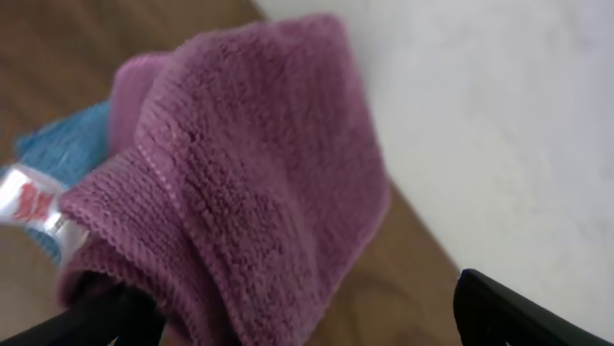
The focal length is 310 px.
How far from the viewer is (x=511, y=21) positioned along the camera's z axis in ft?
0.606

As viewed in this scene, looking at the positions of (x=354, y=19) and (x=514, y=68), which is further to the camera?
(x=354, y=19)

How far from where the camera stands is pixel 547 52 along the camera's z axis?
186mm

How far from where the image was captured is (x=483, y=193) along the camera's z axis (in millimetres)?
281

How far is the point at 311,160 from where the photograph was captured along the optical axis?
155 millimetres

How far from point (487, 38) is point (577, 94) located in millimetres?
64

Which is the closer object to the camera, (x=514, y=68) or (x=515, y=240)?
(x=514, y=68)

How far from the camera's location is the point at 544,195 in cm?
25.0

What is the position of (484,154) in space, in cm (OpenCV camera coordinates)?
(14.3, -1.6, 25.3)

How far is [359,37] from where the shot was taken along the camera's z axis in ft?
0.792

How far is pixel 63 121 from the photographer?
0.148m

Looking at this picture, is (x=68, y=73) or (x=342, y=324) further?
(x=342, y=324)

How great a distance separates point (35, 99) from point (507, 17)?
25.9 cm

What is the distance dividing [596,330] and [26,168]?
0.485 m

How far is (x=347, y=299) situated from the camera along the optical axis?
0.797 feet

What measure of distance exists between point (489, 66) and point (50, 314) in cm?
28.4

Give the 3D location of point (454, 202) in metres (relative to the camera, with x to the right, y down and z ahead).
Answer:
(0.142, 0.028, 0.305)

